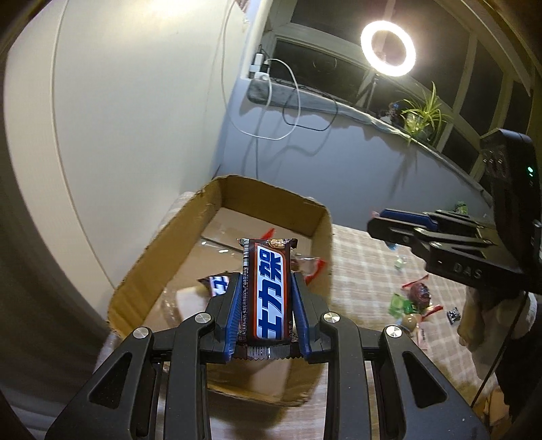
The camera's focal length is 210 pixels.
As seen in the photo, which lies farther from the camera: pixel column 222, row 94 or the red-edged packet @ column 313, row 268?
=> pixel column 222, row 94
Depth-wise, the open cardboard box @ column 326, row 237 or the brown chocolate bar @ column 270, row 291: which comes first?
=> the brown chocolate bar
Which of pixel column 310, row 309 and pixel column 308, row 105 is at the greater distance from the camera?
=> pixel column 308, row 105
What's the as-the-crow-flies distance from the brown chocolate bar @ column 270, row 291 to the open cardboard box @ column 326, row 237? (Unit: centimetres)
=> approx. 17 cm
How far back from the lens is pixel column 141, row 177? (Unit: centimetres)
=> approx. 21 cm
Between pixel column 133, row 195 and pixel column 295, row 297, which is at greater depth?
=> pixel column 133, row 195
